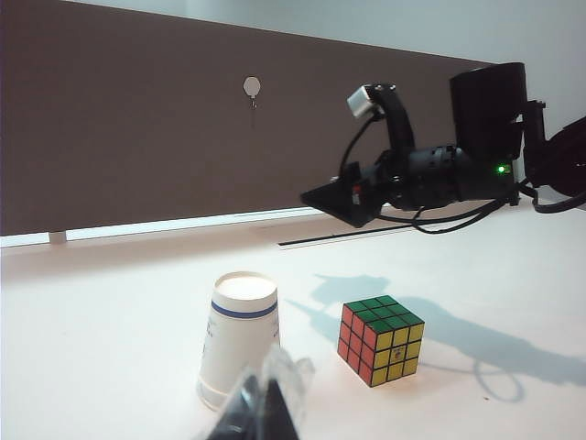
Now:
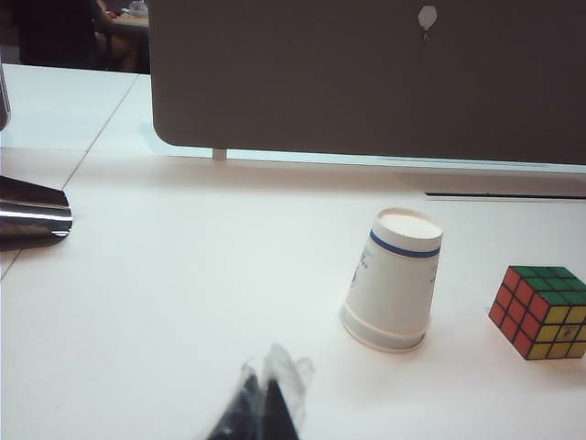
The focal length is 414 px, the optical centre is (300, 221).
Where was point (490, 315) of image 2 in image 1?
[338, 352]
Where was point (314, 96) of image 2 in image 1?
[156, 166]
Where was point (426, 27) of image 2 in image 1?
[252, 95]
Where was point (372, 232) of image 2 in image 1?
[212, 302]
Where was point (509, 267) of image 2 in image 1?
[344, 304]
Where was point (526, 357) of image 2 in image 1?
[370, 385]
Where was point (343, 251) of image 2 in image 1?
[200, 319]
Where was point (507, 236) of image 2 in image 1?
[351, 272]
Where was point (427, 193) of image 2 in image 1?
[279, 244]
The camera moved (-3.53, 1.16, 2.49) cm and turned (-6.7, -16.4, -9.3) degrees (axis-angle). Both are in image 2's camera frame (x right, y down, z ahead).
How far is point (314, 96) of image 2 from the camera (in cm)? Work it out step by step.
In image 1: (156, 166)
Lens distortion: small
Corrected for the turn = (156, 166) rotated by (6.7, 16.4, 9.3) degrees = (292, 107)
Disparity in x = 292 − 314 = -22 px
Pixels from centre = 292 − 300 = -8 px
Depth = (focal length × move right − pixels from centre × move ahead) / disparity = (414 × (-3.53) − (-8) × 2.49) / (-22) = (-1461.42 − (-19.92)) / (-22) = -1441.5 / (-22) = 65.5 cm
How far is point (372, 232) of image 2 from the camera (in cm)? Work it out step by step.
In image 1: (212, 302)
Lens distortion: small
Corrected for the turn = (212, 302) rotated by (6.7, 16.4, 9.3) degrees = (324, 246)
Disparity in x = 324 − 372 = -48 px
Pixels from centre = 324 − 300 = 24 px
Depth = (focal length × move right − pixels from centre × move ahead) / disparity = (414 × (-3.53) − 24 × 2.49) / (-48) = (-1461.42 − 59.76) / (-48) = -1521.18 / (-48) = 31.7 cm
